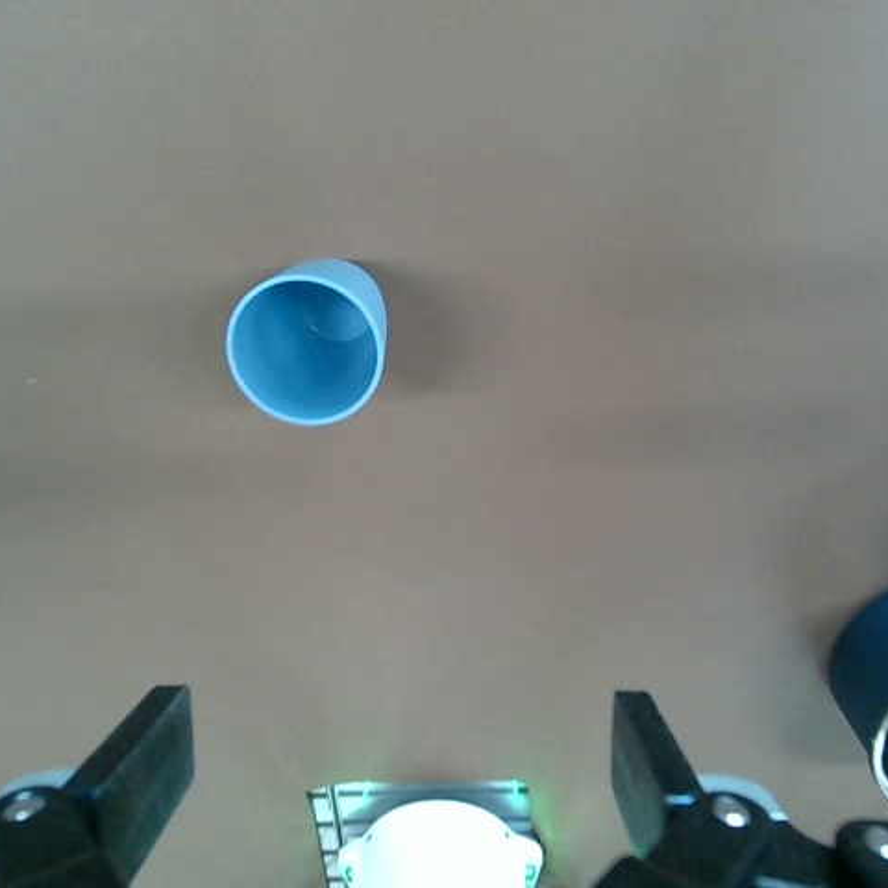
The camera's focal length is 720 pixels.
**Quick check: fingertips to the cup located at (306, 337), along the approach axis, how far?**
29 cm along the approach axis.

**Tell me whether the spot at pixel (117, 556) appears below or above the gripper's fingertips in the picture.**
The spot at pixel (117, 556) appears above the gripper's fingertips in the picture.

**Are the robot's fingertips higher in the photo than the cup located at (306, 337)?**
No.

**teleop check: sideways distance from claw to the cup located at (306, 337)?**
Probably 8 cm to the left.

